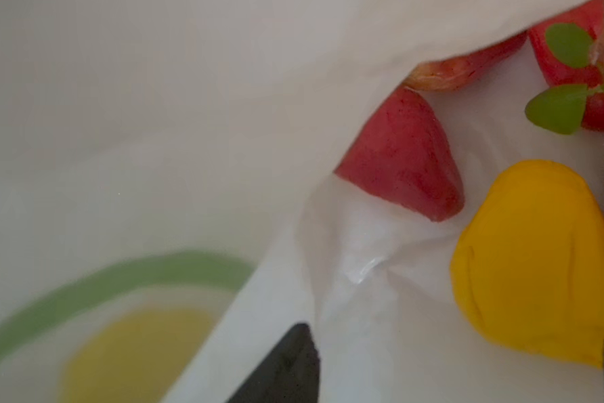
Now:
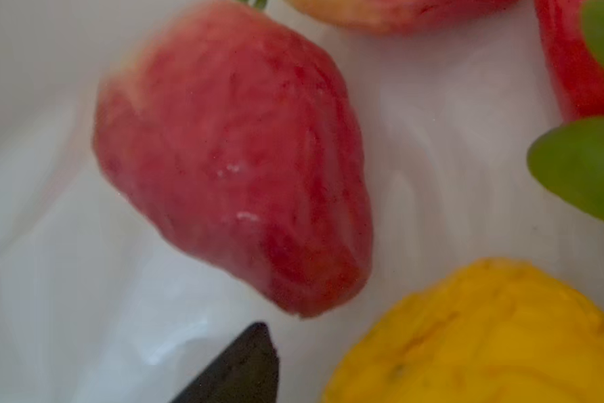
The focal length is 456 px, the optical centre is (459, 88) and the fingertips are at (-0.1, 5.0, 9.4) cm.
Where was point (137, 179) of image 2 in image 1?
[354, 166]
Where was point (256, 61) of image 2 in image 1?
[395, 103]
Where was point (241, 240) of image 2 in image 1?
[403, 180]
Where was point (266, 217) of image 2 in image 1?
[413, 170]
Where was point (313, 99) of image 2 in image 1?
[422, 116]
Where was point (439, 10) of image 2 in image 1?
[478, 71]
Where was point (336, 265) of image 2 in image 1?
[448, 191]
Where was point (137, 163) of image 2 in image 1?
[353, 159]
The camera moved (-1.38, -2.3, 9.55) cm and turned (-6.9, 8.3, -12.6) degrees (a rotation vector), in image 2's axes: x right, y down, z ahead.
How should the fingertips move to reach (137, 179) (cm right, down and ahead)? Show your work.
In image 1: (354, 166)
Lens distortion: small
Corrected for the turn = (354, 166) rotated by (6.9, -8.3, 12.6) degrees = (274, 80)
Disparity in x = 274 - 137 = 137 px
Pixels from centre = 274 - 459 = -185 px
Depth = (focal length · move right - pixels from centre · move ahead) / disparity = (456 · (-1.38) - (-185) · 9.55) / 137 = (-629.28 - (-1766.75)) / 137 = 1137.47 / 137 = 8.3 cm
Right of the camera = (x - centre x) · depth / focal length = (137 - 459) · 8.3 / 456 = -5.9 cm
Down from the camera = (y - centre y) · depth / focal length = (179 - 88) · 8.3 / 456 = 1.7 cm
From the fingertips = (right, down, depth) - fingertips = (-5.9, 1.7, 8.3) - (-0.1, 5.0, 9.4) = (-5.8, -3.3, -1.1) cm
Between the fingers? no
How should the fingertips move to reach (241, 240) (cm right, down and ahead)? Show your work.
In image 1: (403, 180)
Lens distortion: small
Corrected for the turn = (403, 180) rotated by (6.9, -8.3, 12.6) degrees = (323, 104)
Disparity in y = 104 - 240 = -136 px
Pixels from centre = 104 - 88 = 16 px
Depth = (focal length · move down - pixels from centre · move ahead) / disparity = (456 · (-2.3) - 16 · 9.55) / (-136) = (-1048.8 - 152.8) / (-136) = -1201.6 / (-136) = 8.8 cm
Right of the camera = (x - centre x) · depth / focal length = (241 - 459) · 8.8 / 456 = -4.2 cm
Down from the camera = (y - centre y) · depth / focal length = (240 - 88) · 8.8 / 456 = 2.9 cm
From the fingertips = (right, down, depth) - fingertips = (-4.2, 2.9, 8.8) - (-0.1, 5.0, 9.4) = (-4.1, -2.1, -0.6) cm
Between the fingers? no
